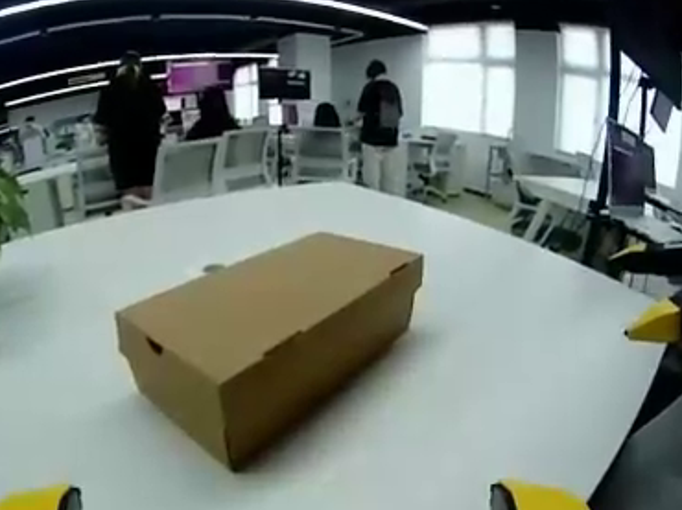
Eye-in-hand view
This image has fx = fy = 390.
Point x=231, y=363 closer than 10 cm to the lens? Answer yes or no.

no

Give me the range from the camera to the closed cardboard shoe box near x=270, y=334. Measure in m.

0.279 m

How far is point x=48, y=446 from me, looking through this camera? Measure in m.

0.243 m

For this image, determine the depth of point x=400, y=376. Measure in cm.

38.8 cm

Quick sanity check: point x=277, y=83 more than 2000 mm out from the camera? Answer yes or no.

yes

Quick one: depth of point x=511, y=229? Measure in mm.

2444 mm

